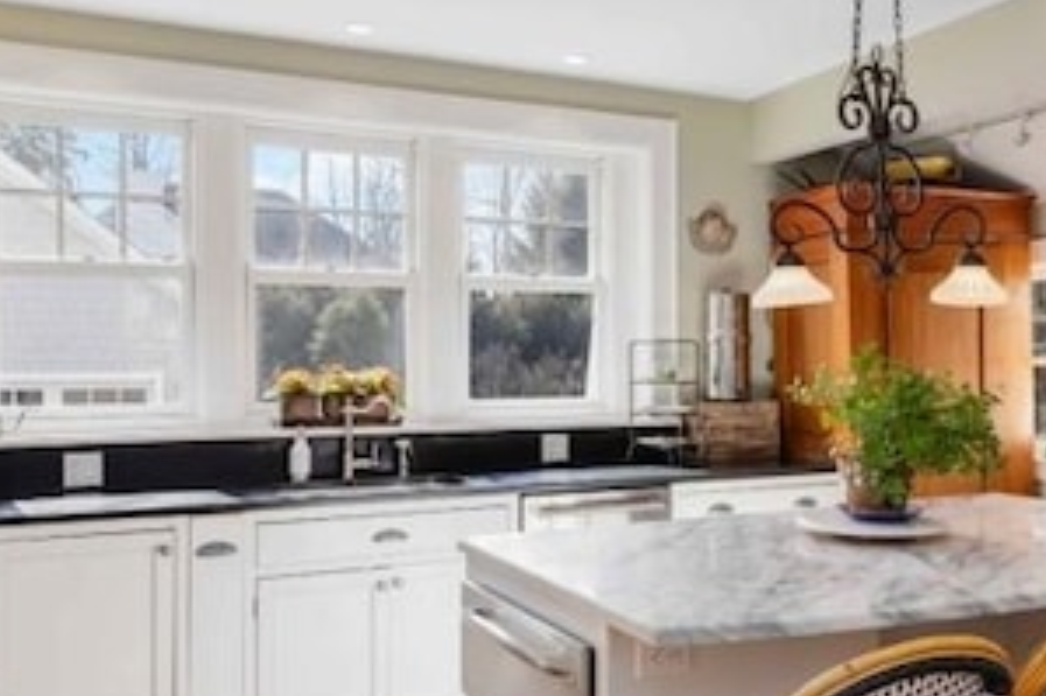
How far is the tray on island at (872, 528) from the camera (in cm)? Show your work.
Endpoints: (796, 519), (948, 532)
Physical size ≈ 37.0 cm
Size in pixels = √((948 − 796)² + (532 − 519)²) = 153 px
Focal length ≈ 1100 px
Distance from the camera = focal length × physical size ÷ size in pixels = 1100 × 37.0 ÷ 153 = 266.0 cm
